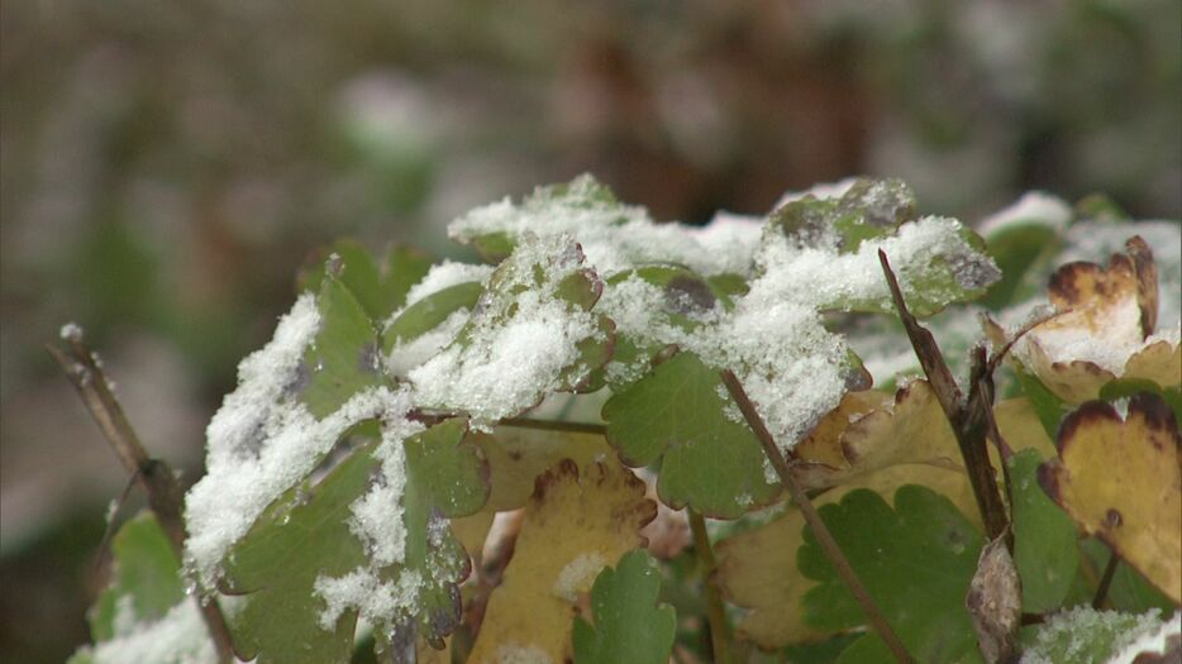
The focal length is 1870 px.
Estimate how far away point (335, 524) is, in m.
0.261
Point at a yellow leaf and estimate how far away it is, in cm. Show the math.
Position in the image: (777, 548)
Edges: (734, 603), (962, 472)
Size in pixels = sqrt((962 - 734)^2 + (603 - 472)^2) = 263 px
Actual size: about 3.9 cm
Distance from the camera = focal length * actual size / size in pixels = 1870 * 3.9 / 263 = 27.7 cm
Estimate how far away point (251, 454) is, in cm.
27.6
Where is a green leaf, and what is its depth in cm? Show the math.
Position in the image: (341, 553)
Edges: (234, 631), (482, 464)
Size in pixels = sqrt((482 - 234)^2 + (631 - 464)^2) = 299 px
Actual size: about 4.2 cm
Distance from the camera = focal length * actual size / size in pixels = 1870 * 4.2 / 299 = 26.3 cm
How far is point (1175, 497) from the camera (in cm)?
23.2
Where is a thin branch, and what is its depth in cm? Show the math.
Position in the image: (137, 464)
Edges: (68, 335), (233, 659)
Size in pixels = sqrt((233 - 68)^2 + (659 - 335)^2) = 364 px
Actual size: about 5.5 cm
Distance from the camera = focal length * actual size / size in pixels = 1870 * 5.5 / 364 = 28.3 cm
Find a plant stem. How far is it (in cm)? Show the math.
Position in the image: (959, 414)
Edges: (881, 249), (1010, 548)
Size in pixels = sqrt((1010 - 881)^2 + (548 - 249)^2) = 326 px
Actual size: about 4.2 cm
Distance from the camera = focal length * actual size / size in pixels = 1870 * 4.2 / 326 = 24.1 cm
